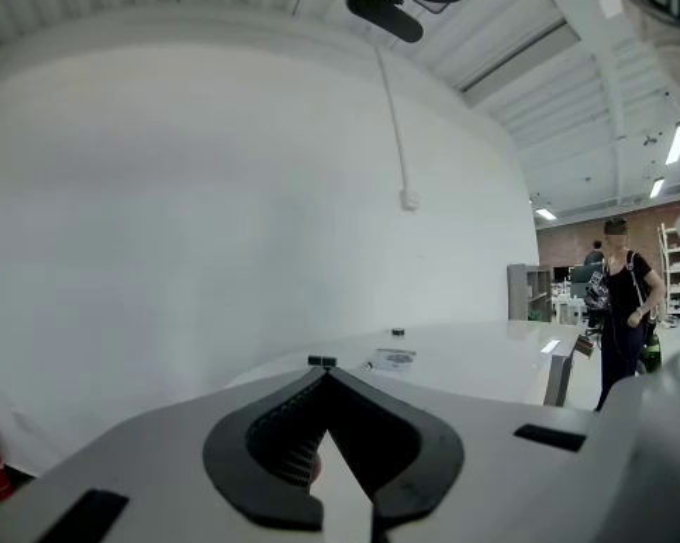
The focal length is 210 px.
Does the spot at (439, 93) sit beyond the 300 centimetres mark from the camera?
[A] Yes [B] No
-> B
